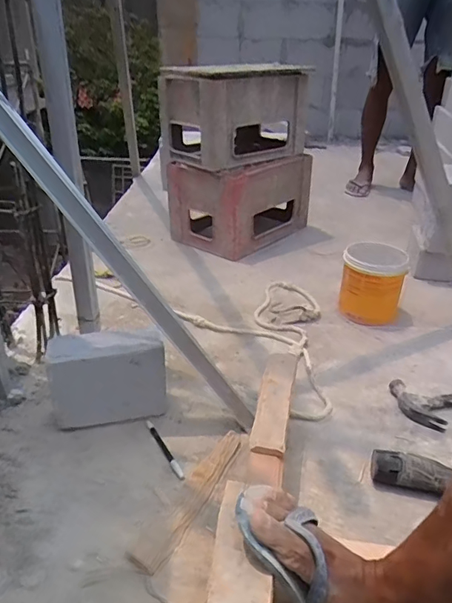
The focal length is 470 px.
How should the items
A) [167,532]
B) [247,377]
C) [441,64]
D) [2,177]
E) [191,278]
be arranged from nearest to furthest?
[167,532] < [2,177] < [247,377] < [191,278] < [441,64]

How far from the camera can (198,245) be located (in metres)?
1.670

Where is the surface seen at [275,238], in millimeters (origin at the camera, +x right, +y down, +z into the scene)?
(176, -227, 1696)

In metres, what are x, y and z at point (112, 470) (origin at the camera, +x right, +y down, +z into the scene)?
(-0.189, 0.281, 0.787)

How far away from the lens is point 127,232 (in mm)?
1872

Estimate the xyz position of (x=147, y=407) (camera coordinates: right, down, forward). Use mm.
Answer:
(-147, 196, 882)

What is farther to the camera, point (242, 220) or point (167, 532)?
point (242, 220)

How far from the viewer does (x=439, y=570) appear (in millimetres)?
448

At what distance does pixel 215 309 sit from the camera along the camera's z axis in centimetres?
127.3

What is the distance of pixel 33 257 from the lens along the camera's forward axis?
0.939 meters

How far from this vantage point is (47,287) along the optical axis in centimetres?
101.5

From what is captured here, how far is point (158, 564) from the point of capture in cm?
64.6

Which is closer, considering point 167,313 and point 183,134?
point 167,313

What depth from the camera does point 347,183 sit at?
93.64 inches

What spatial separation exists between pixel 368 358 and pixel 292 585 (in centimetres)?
65.3

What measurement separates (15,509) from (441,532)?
0.604 m

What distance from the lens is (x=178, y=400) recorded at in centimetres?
94.3

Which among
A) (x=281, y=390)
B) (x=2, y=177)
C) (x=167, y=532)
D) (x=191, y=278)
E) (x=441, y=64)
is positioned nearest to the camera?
(x=167, y=532)

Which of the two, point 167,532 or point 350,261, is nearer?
point 167,532

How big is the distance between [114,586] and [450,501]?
0.436m

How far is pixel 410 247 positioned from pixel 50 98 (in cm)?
118.7

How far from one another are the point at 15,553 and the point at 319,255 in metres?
1.203

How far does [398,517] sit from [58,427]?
0.595 m
